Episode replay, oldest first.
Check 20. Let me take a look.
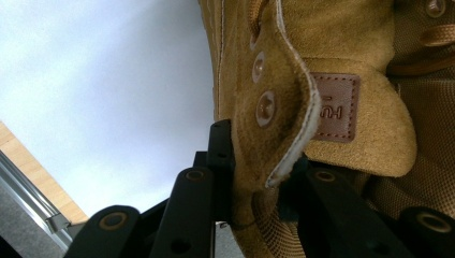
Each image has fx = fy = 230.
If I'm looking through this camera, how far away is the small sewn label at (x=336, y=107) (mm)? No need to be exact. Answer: Maybe 103 mm.
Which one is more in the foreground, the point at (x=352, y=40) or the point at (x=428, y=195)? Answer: the point at (x=428, y=195)
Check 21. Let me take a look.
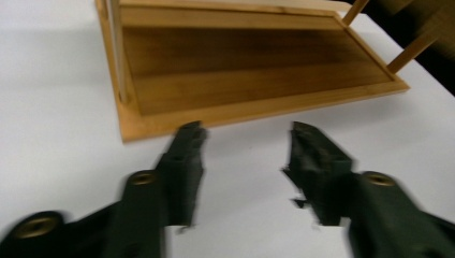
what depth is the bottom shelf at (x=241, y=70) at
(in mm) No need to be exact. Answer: The camera is 309 mm from the bottom shelf at (x=241, y=70).
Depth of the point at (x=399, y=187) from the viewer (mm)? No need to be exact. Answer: 65 mm or so.
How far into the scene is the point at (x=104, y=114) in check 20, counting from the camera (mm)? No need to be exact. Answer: Roughly 202 mm from the viewpoint.
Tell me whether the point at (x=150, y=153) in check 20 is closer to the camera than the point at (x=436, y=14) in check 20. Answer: No
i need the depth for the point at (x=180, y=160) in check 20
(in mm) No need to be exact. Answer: 221 mm from the camera.
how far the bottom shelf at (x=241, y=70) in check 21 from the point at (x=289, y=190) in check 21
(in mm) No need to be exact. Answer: That's roughly 164 mm.
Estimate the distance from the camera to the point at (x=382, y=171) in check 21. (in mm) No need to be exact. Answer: Approximately 288 mm.
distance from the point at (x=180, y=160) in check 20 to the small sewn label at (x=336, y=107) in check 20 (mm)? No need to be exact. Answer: The distance is about 155 mm.
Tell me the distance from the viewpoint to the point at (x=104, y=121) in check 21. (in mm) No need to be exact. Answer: About 220 mm from the camera.
